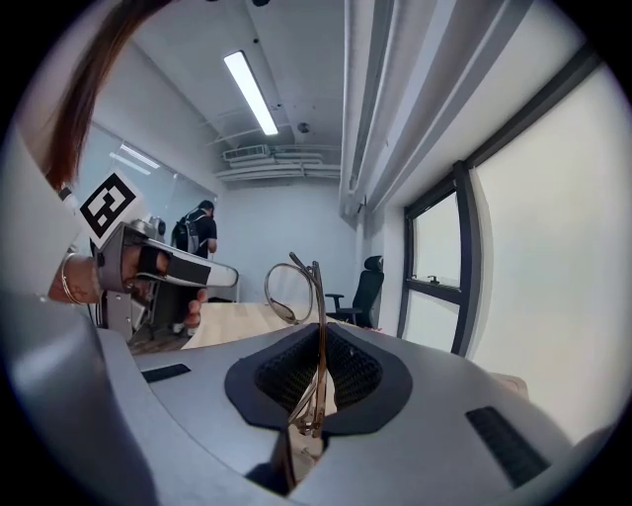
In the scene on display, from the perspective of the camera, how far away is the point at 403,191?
1234mm

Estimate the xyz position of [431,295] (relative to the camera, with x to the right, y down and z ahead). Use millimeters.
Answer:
(938, 379, 1083)

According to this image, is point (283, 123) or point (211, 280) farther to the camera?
point (283, 123)

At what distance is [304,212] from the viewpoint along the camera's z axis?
2.797m

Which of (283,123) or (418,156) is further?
(283,123)

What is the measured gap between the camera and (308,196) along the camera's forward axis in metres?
2.816

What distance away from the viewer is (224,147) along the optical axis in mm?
2546

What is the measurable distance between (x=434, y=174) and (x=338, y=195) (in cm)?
199.5

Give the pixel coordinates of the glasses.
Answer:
(294, 288)

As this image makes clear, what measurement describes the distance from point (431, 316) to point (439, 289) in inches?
11.67

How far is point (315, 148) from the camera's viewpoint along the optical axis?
7.739 feet

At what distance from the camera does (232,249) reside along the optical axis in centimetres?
286.0

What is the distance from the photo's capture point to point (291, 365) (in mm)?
76

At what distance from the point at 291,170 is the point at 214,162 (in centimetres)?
178.1

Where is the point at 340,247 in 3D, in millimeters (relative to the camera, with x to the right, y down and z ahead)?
(343, -74, 2679)

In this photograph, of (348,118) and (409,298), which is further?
(409,298)

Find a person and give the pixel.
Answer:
[195, 233]

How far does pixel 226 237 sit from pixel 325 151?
264.9 centimetres

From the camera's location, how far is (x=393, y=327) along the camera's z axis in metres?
1.504
